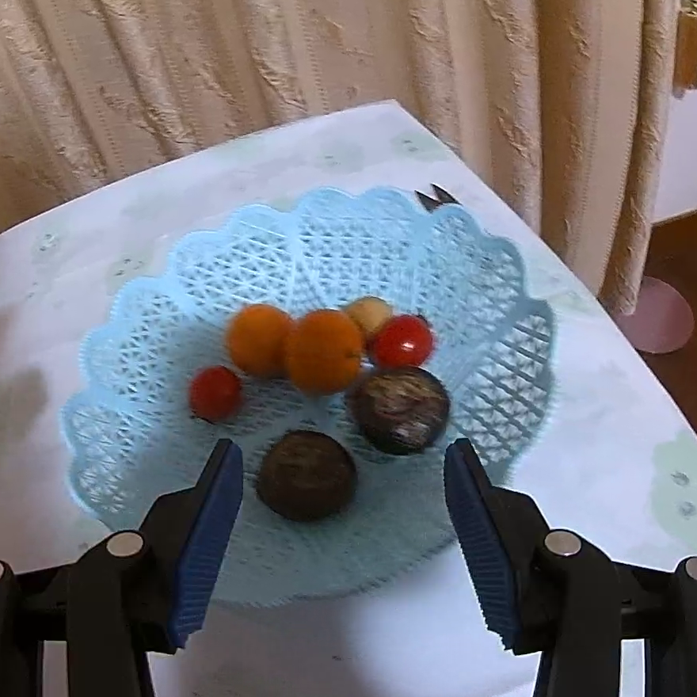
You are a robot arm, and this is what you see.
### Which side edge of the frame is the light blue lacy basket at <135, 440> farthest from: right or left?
Right.

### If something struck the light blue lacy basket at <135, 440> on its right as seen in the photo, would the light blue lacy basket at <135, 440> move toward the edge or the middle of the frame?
The edge.

